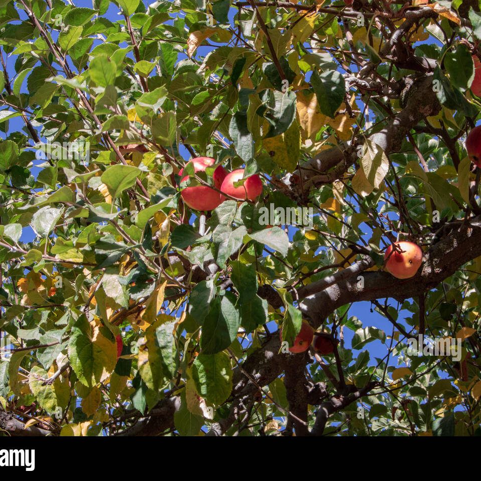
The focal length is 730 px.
1. What's the physical length of the ripe apple at pixel (203, 191), in cm? Format: JSON
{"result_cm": 7.4}
2. What's the physical length of the fruit cluster at pixel (221, 184), in cm? Format: JSON
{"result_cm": 11.2}
3. the yellow leaf at pixel (153, 306) vs the fruit cluster at pixel (221, 184), which is further away
Format: JSON
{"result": "fruit cluster"}
4. longest dimension the green leaf at pixel (91, 354)
(Unit: cm) Format: JSON
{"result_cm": 8.4}
5. Quick check: width of the green leaf at pixel (91, 354), in cm? Format: JSON
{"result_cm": 6.0}
